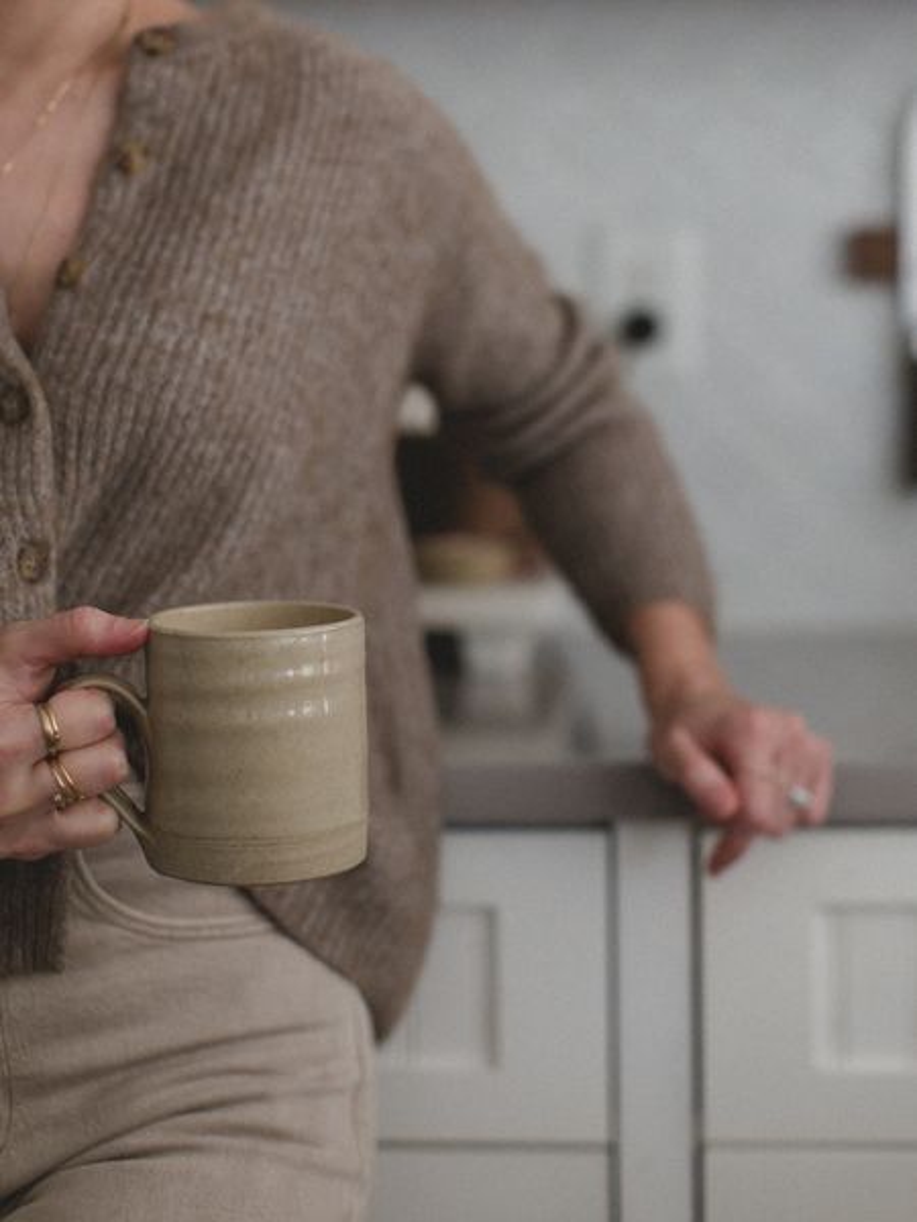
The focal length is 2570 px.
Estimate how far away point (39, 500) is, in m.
1.192
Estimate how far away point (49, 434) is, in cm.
120.0
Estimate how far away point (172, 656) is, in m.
1.068
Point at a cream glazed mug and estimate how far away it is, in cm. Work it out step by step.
Pixel: (249, 740)
Edge pixels: (245, 882), (253, 601)
Size in the image = √((253 − 245)² + (882 − 601)²) = 281 px
Actual size ≈ 11.7 cm
Distance from the camera = focal length × actual size ÷ size in the image = 2570 × 11.7 ÷ 281 = 107.0 cm
